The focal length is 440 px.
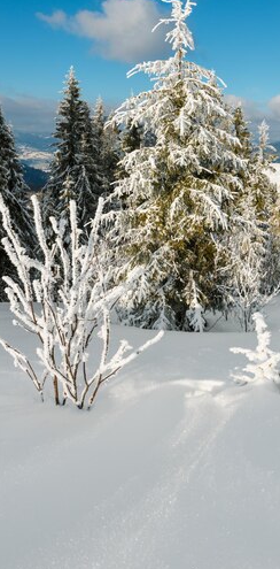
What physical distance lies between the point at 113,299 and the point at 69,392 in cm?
79

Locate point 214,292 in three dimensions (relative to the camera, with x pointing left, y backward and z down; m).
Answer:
(-1.71, -10.06, 0.19)

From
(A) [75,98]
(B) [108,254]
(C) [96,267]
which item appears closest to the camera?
(C) [96,267]

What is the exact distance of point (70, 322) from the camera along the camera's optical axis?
3332 millimetres

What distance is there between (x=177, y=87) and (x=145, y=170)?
1.67 m

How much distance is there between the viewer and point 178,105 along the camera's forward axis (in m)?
8.64

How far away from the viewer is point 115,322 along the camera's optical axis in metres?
10.7

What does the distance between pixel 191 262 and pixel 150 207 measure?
1450 millimetres

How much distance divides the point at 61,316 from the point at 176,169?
5.89 metres

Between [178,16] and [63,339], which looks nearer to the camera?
[63,339]

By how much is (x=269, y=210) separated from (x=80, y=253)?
2906cm

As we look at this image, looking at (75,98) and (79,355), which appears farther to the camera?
(75,98)

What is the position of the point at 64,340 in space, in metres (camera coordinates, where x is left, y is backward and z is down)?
(0.58, -3.34, 0.43)

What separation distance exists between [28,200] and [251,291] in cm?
1545

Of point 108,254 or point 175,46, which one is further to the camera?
point 108,254

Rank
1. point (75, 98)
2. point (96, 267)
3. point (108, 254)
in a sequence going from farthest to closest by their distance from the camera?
point (75, 98) → point (108, 254) → point (96, 267)

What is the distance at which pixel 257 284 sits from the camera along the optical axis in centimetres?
1112

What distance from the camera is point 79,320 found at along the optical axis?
11.0ft

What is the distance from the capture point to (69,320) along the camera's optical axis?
10.9ft

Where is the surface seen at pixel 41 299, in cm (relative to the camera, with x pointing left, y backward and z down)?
(75, -331, 11)

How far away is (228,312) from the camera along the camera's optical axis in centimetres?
1102

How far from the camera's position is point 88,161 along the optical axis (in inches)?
818

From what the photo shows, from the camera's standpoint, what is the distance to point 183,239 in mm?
8661
